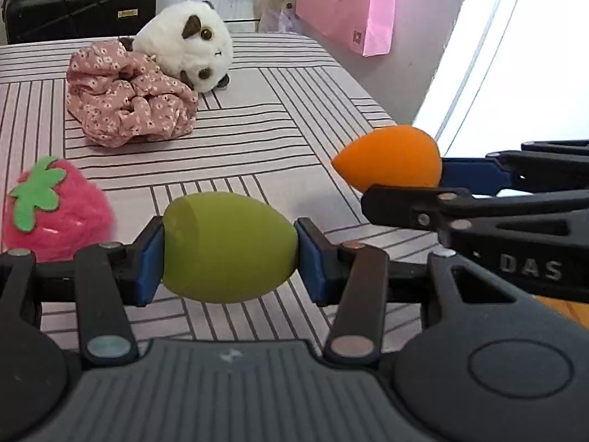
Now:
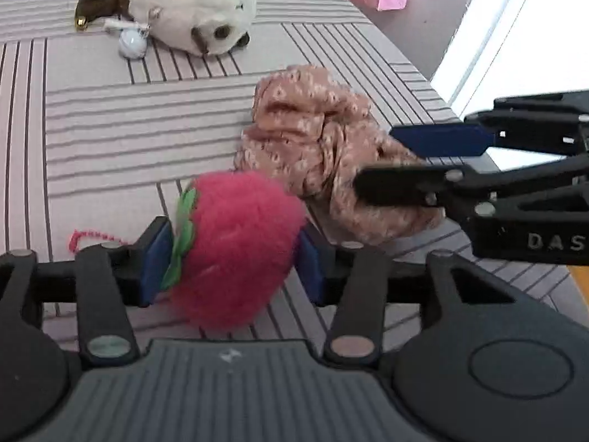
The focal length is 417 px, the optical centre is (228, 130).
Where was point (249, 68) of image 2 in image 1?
[229, 104]
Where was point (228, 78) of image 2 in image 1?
[211, 111]
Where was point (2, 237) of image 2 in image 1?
hidden
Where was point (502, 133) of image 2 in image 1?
moved
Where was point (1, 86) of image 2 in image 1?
[28, 118]
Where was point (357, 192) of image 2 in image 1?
moved
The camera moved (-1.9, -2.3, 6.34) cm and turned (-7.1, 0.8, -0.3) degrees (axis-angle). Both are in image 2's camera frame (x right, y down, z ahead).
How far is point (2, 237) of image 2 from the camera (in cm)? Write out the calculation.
Same point in image 1: hidden, so can't triangulate
Estimated depth ≈ 16.6 cm
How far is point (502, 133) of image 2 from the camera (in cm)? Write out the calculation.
Same point in image 1: it moved, so can't triangulate
Estimated depth ≈ 17.5 cm
